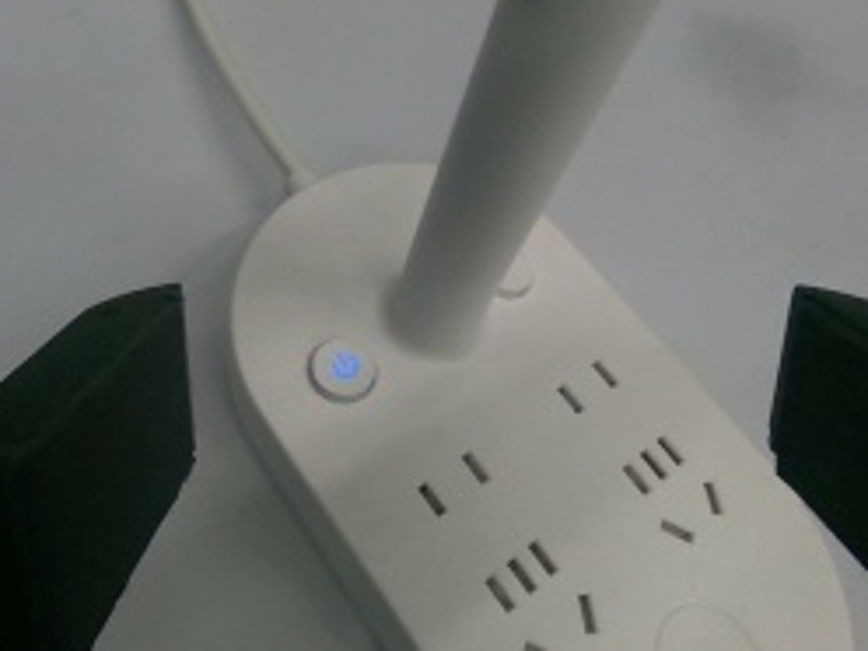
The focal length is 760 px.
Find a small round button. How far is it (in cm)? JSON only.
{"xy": [344, 369], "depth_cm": 17.7}
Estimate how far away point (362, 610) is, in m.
0.17
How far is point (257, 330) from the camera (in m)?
0.18
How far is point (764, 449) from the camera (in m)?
0.23
